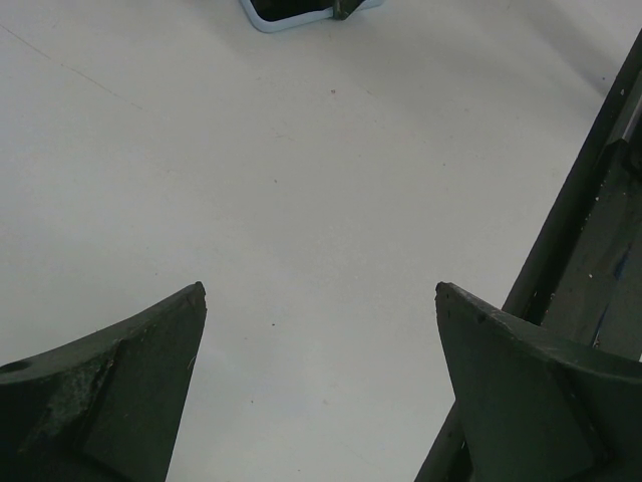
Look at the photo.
What's the depth to point [486, 167]? Roughly 39.4 centimetres from the viewpoint.
does point [315, 79] exceed 50 centimetres in distance from the camera
True or false? false
So how far away from us is point [450, 355] in this picture? It's 13.2 centimetres away.
Depth-wise, point [125, 215] or point [58, 459]: which comes first? The nearer one is point [58, 459].
Of the two, point [327, 322] and point [399, 174], which one is farther back? Point [399, 174], it's more distant.
